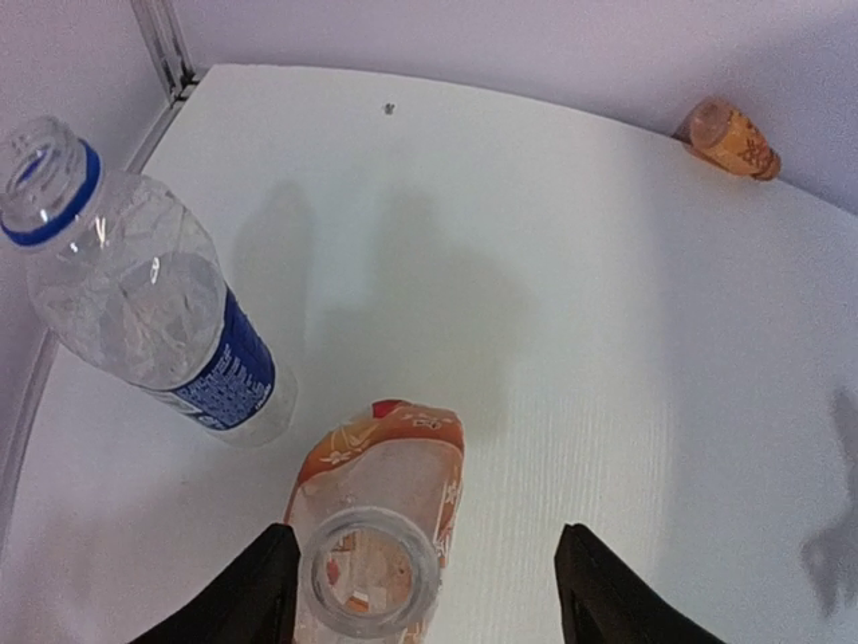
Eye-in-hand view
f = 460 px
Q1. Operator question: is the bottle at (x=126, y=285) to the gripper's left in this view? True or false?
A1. True.

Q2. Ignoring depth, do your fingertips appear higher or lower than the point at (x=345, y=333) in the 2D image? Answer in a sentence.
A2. The fingertips are lower in the 2D image.

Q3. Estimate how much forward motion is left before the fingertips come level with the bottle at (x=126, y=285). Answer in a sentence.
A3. The approach depth from the fingertips to the bottle at (x=126, y=285) is about 3.7 centimetres.

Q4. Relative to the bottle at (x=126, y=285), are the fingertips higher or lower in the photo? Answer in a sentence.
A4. The fingertips are lower in the photo.

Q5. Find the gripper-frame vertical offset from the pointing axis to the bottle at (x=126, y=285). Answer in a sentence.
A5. For the arm to point straight at the bottle at (x=126, y=285), its up/down shift in the tool frame is 4.9 centimetres up.

